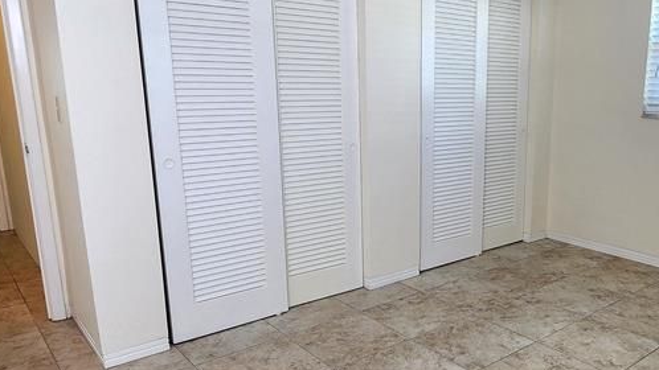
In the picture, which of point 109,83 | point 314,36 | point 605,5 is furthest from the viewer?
point 605,5

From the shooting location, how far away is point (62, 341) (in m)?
3.06

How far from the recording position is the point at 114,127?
8.64 ft

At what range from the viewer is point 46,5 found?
264 cm

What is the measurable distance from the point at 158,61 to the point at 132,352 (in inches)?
53.5

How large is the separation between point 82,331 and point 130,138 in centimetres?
113

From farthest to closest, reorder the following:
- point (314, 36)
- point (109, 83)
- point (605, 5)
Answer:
point (605, 5), point (314, 36), point (109, 83)

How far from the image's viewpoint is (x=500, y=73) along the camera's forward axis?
390 cm

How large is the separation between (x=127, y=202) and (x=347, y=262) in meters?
1.28

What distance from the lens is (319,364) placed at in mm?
2603

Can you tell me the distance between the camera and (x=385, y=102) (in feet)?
10.9

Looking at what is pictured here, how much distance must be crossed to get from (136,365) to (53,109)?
125cm

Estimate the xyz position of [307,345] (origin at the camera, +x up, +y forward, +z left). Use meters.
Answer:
(-0.82, 2.80, 0.08)

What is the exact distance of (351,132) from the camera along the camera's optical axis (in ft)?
10.8

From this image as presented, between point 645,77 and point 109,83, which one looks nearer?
point 109,83

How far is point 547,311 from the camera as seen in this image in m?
2.97

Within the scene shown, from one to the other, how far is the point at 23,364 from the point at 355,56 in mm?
2245

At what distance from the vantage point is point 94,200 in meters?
2.64

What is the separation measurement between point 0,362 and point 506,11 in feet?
11.9

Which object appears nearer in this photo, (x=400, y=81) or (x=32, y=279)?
(x=400, y=81)

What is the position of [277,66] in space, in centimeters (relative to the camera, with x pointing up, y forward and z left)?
(61, 298, 23)

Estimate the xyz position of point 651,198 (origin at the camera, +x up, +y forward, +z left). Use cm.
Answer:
(-10, 351, -233)

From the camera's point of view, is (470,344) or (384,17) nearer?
(470,344)
